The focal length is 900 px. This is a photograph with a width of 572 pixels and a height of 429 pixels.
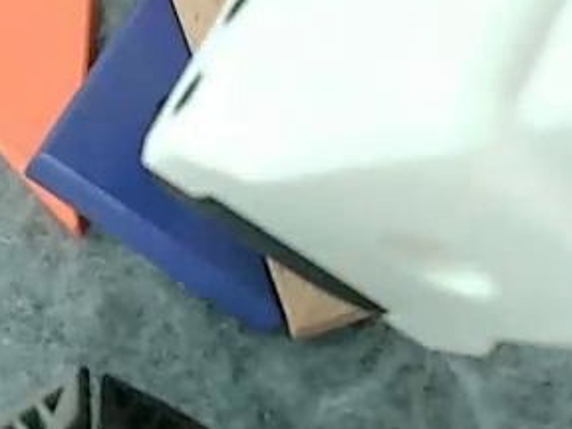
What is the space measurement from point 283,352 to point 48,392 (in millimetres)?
39

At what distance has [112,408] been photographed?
0.371 ft

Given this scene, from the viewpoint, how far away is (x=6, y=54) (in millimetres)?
145

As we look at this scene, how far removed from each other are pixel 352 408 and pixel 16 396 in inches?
1.99

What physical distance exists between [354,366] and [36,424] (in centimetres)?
5.0

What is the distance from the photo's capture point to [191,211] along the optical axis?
5.13 inches

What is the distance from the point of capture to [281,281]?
0.130m

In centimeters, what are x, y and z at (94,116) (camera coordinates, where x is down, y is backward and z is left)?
(-1.4, -13.0, 2.8)

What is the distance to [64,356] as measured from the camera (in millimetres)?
134

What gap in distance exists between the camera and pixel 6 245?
138mm

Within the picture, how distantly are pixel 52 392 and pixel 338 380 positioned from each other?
0.146 feet

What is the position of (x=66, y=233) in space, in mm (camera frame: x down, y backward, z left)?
(3, -139, 34)

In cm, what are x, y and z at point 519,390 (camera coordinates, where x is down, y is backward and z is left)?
(2.6, -13.8, -3.4)

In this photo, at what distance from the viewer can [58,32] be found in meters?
0.147

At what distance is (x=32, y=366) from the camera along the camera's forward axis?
13.3 cm

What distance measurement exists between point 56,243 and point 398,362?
0.182 ft

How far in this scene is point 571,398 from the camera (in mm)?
139

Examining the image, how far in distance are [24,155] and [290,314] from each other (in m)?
0.049
